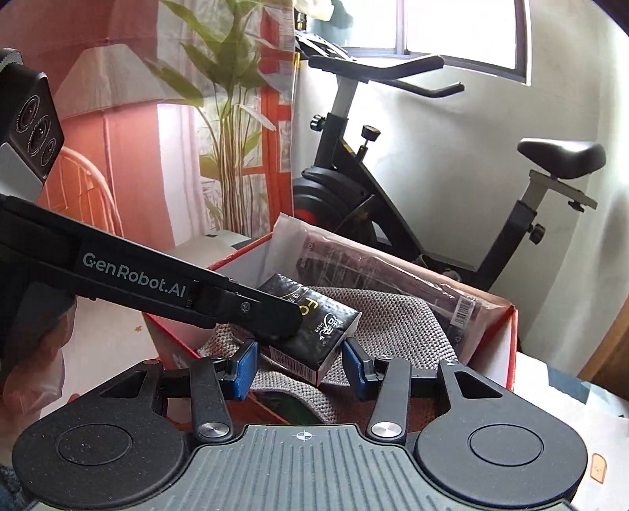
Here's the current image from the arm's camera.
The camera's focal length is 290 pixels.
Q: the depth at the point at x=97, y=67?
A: 30.4 cm.
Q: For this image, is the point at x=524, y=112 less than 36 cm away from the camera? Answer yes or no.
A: No.
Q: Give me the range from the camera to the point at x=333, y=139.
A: 81.2 cm.
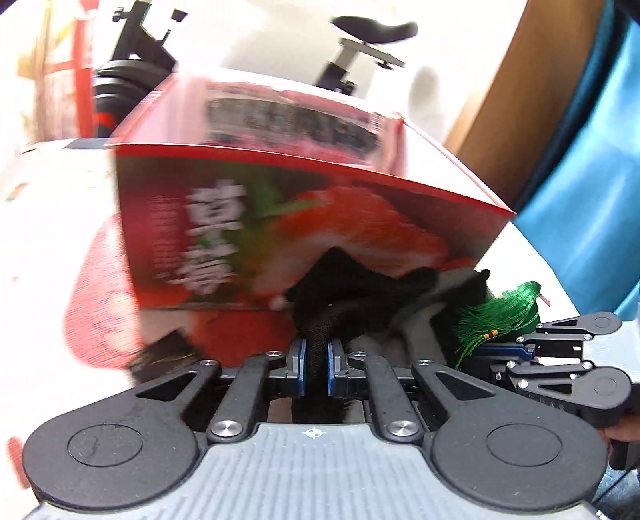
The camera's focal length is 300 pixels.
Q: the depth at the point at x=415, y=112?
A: 77.0 cm.
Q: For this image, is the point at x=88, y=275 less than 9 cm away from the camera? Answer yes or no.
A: No.
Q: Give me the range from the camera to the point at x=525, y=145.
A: 60.6 cm.
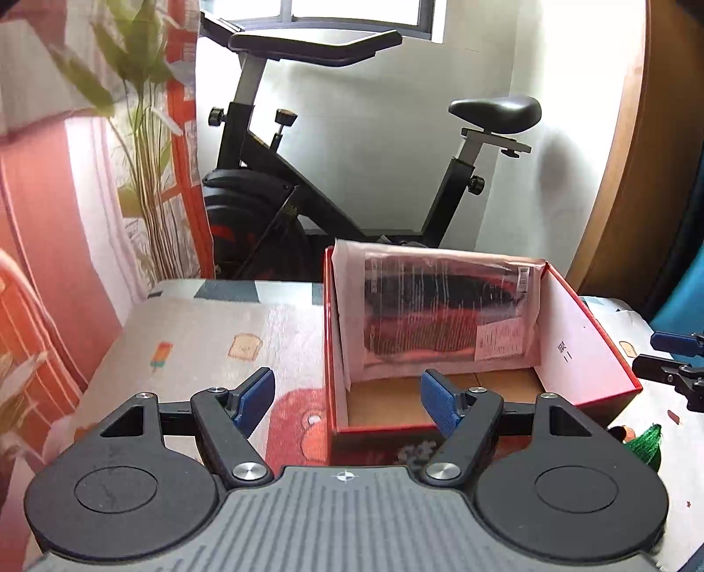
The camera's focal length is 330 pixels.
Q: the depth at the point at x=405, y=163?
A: 104.4 cm.
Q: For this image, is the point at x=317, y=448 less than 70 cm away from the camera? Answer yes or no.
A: Yes.
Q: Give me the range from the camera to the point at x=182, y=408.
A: 9.0 cm.
